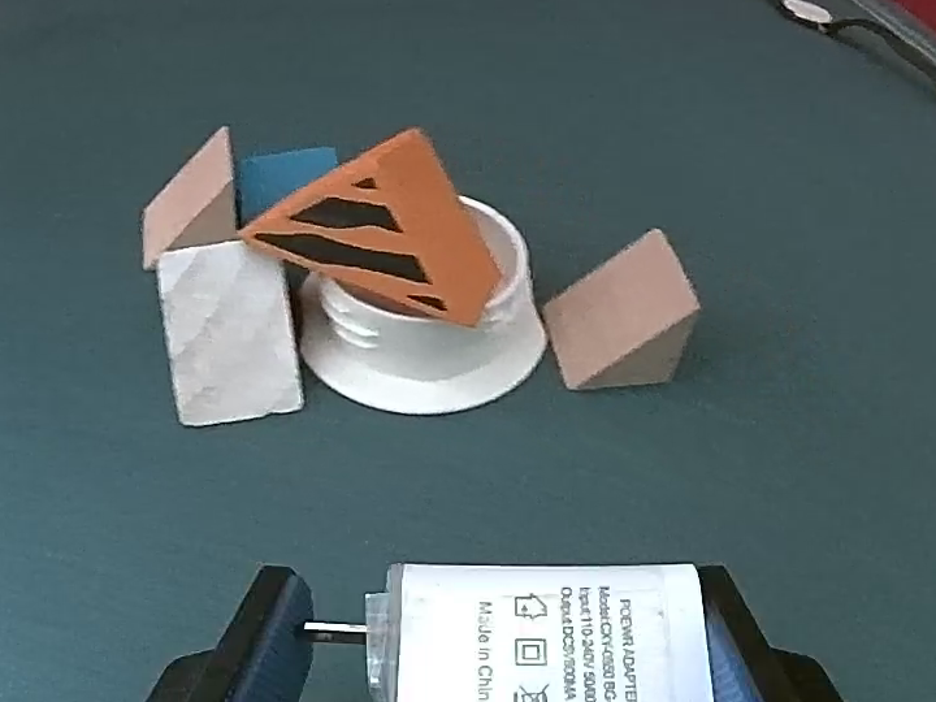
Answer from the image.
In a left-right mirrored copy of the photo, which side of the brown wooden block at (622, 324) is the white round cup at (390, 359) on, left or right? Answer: right
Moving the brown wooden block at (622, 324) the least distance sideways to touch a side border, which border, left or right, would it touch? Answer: right
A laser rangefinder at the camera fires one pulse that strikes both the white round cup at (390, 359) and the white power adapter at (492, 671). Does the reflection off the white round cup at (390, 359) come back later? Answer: yes
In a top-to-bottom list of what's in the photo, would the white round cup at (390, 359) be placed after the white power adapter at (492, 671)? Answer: no
